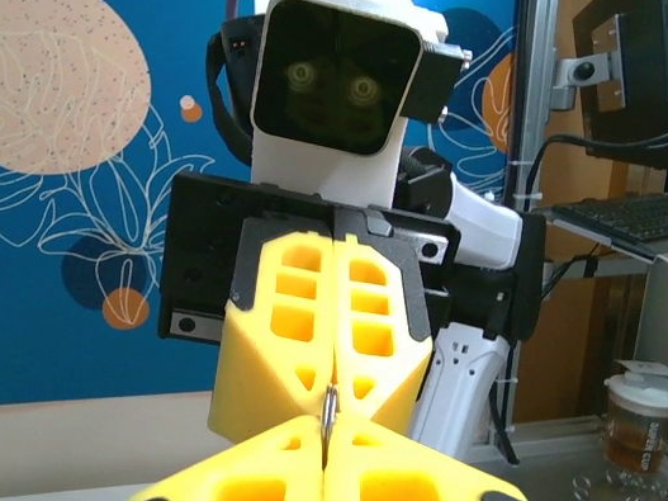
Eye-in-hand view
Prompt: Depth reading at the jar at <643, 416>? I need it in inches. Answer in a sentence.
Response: It's about 28 in away.

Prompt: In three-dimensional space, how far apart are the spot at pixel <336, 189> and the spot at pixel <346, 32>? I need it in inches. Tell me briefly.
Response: approx 2 in

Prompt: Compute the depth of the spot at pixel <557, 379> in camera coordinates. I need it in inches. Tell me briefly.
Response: 43 in or so.

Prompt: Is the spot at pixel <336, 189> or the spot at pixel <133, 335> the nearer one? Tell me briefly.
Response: Looks like the spot at pixel <336, 189>.

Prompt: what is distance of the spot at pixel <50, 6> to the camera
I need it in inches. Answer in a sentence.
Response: That's 23 in.

